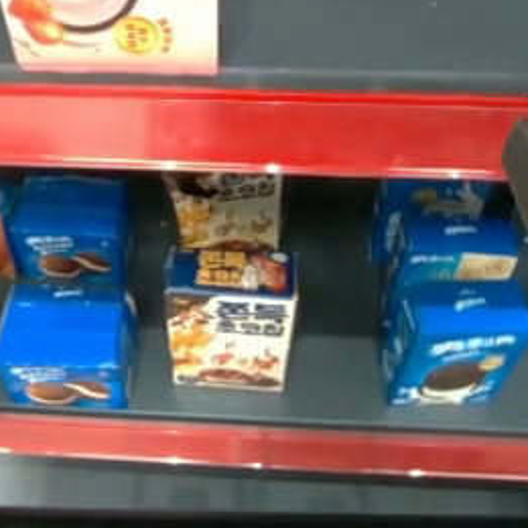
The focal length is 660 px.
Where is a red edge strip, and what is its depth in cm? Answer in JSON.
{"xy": [78, 124], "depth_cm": 23.0}
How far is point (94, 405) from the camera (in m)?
0.593
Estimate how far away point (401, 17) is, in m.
0.274
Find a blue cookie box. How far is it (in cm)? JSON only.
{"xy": [74, 212], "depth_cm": 63.8}
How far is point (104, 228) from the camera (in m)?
0.629
